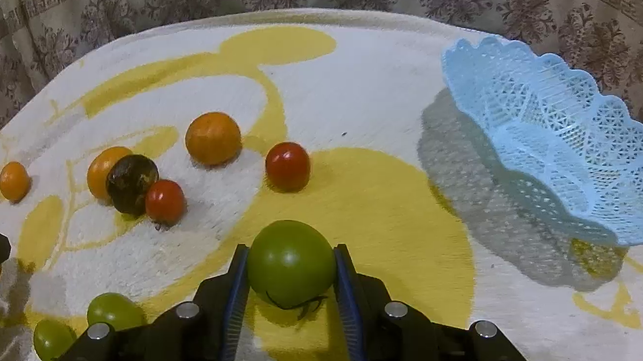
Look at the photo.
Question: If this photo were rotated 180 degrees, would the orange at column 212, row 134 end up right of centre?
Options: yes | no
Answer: yes

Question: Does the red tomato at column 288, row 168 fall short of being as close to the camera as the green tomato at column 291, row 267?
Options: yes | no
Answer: yes

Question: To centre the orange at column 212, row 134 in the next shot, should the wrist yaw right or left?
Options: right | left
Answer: left

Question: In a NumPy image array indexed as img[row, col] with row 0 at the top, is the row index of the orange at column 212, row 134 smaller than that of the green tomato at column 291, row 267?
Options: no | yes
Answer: yes

